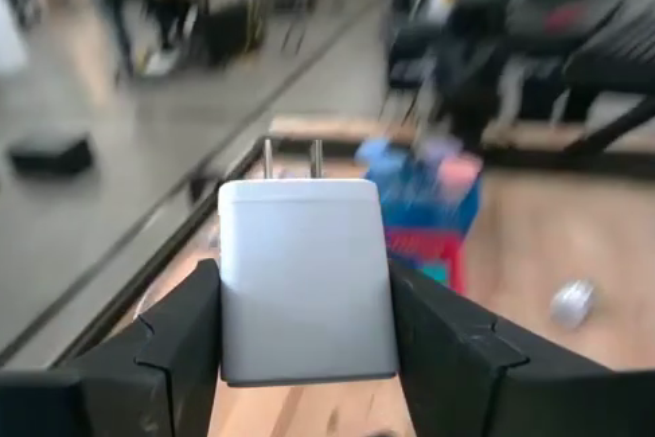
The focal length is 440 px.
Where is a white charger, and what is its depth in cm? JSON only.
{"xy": [305, 287], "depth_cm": 9.1}
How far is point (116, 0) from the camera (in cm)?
373.5
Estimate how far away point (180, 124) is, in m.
3.371
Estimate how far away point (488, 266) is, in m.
0.518
